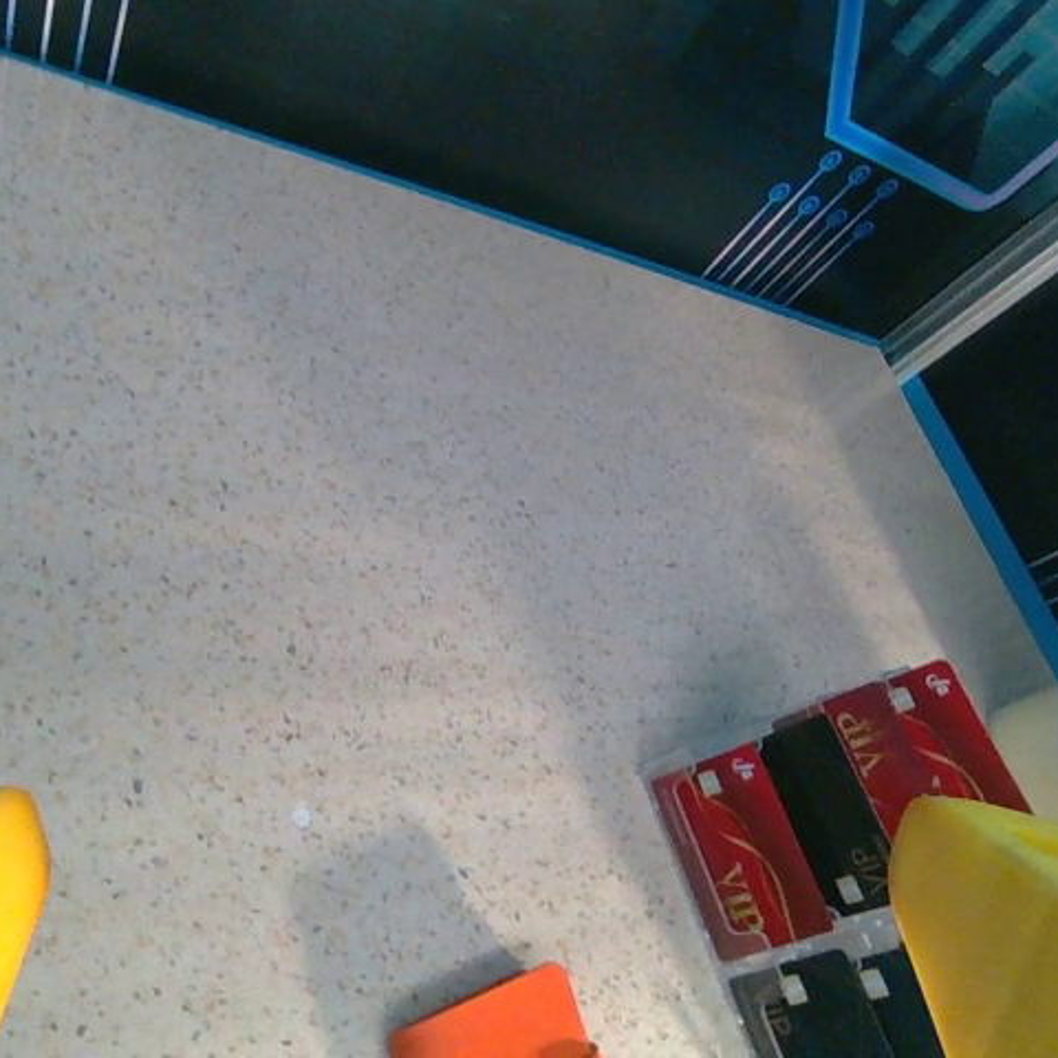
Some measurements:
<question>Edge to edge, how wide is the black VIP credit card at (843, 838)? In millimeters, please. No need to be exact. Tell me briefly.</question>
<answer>The black VIP credit card at (843, 838): about 35 millimetres.</answer>
